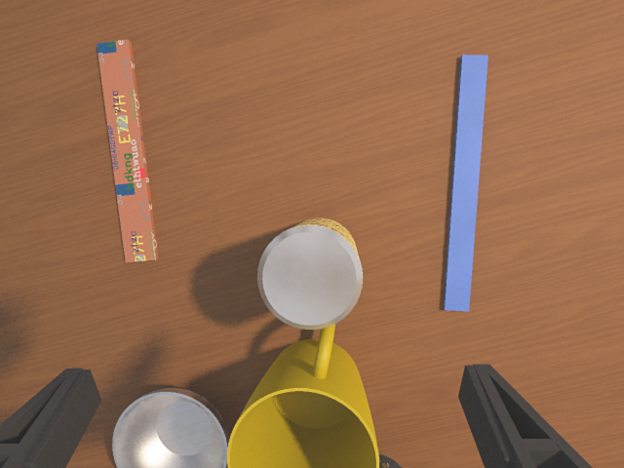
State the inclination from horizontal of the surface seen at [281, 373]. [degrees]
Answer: about 87°
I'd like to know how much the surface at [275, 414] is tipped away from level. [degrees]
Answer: about 84°
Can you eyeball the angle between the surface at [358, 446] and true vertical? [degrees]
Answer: about 4°
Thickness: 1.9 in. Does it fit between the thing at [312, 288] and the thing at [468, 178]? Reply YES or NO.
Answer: YES
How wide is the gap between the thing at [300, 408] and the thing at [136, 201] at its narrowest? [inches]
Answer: about 5.6 in
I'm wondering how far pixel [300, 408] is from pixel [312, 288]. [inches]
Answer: about 7.1 in
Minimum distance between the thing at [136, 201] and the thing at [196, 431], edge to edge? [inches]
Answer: about 4.5 in
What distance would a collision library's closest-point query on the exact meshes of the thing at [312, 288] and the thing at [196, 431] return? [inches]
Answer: about 5.0 in
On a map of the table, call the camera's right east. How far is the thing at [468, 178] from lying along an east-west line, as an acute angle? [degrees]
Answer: about 88°
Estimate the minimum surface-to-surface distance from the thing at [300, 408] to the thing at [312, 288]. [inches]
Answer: about 0.2 in
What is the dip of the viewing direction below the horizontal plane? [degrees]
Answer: about 84°
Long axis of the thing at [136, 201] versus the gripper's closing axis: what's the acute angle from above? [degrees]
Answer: about 85°
